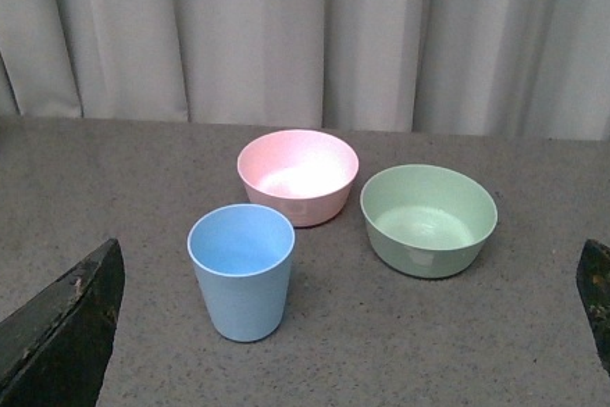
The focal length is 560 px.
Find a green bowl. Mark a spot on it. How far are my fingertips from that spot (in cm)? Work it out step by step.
Where the fingertips would meet: at (337, 254), depth ≈ 10.0 cm
Green bowl: at (430, 217), depth ≈ 54.1 cm
Forward = object depth − fingertip depth = 54.1 − 10.0 = 44.1 cm
Right of the fingertips ≈ 12.5 cm
Down from the fingertips ≈ 6.3 cm
Distance = √(forward² + right² + down²) = √(44.1² + 12.5² + 6.3²) = 46.3 cm
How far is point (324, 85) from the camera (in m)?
0.701
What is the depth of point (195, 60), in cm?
68.4
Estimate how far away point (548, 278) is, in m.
0.480
